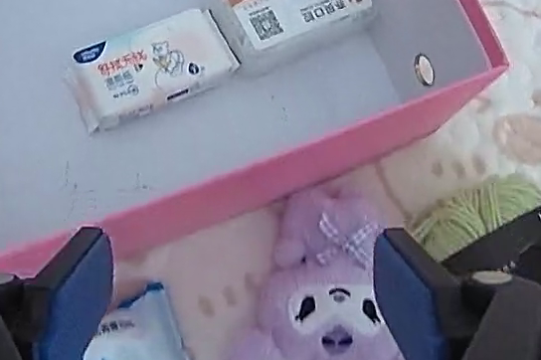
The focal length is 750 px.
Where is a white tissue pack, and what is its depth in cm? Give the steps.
Location: (150, 70)
Opposite edges: (76, 96), (223, 36)
Span in the image = sqrt((223 - 76)^2 + (96 - 36)^2) = 159 px
Real span: about 8.9 cm
Depth = focal length * real span / span in the image = 750 * 8.9 / 159 = 42.0 cm
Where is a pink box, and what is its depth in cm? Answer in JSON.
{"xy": [362, 140], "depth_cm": 34.2}
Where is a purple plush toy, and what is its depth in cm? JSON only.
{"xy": [322, 317], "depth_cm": 35.2}
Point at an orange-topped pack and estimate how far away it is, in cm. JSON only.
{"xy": [292, 7], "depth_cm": 42.0}
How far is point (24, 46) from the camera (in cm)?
41.8
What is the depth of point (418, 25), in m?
0.404
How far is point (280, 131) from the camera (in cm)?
42.4
